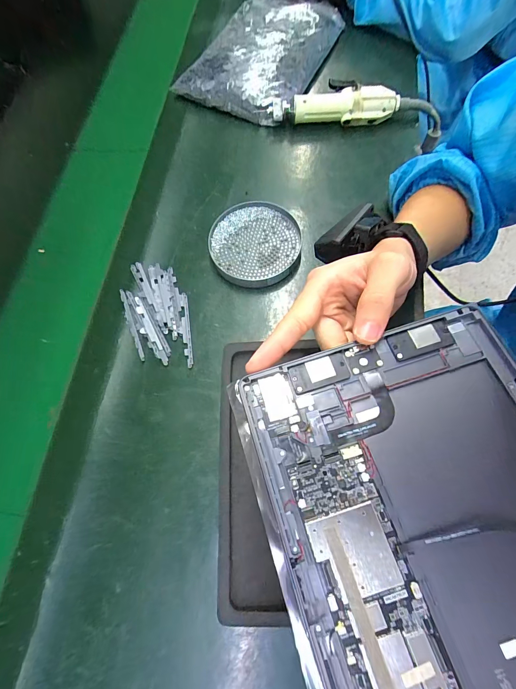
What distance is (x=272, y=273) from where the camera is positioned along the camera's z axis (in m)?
0.391

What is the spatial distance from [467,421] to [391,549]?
91mm

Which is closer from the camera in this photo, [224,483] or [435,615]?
[435,615]

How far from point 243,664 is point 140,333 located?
1.075 feet

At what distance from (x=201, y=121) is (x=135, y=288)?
0.292 metres

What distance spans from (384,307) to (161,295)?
0.277 metres

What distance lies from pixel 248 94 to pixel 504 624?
0.609 meters

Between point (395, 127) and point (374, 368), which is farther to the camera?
point (395, 127)

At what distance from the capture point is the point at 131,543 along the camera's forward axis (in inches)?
12.26

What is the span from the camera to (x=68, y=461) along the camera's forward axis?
33.5 cm

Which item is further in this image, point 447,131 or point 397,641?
point 447,131

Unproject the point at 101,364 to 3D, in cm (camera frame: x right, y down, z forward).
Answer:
(-17.9, 2.2, 36.8)

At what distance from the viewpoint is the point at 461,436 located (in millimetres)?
197

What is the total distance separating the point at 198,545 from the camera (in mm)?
307

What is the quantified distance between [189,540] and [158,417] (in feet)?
0.407

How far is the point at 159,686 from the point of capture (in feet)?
0.895

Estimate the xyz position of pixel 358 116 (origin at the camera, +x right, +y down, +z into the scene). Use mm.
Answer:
(145, -330, 463)

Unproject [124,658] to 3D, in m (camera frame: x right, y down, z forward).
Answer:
(-0.117, 0.276, 0.282)

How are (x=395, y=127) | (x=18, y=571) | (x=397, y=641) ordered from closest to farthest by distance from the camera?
1. (x=397, y=641)
2. (x=18, y=571)
3. (x=395, y=127)

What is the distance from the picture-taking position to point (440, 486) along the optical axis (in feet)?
0.610

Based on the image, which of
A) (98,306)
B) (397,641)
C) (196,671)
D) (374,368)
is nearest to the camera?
(397,641)

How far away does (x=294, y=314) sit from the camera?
0.718 feet

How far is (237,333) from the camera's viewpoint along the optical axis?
14.93 inches
